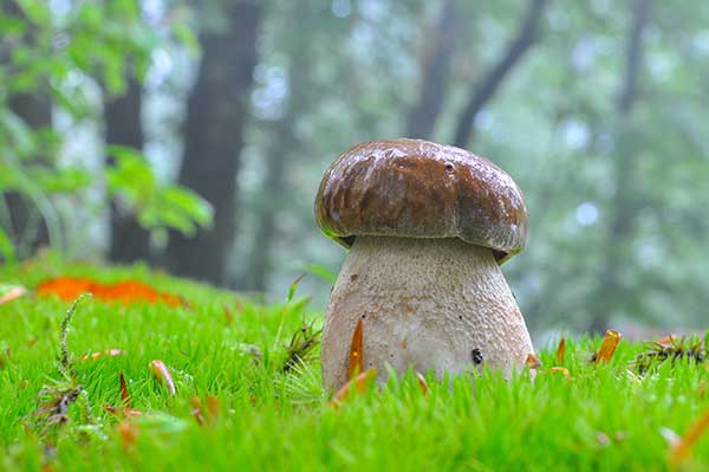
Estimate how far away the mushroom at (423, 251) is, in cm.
41.4
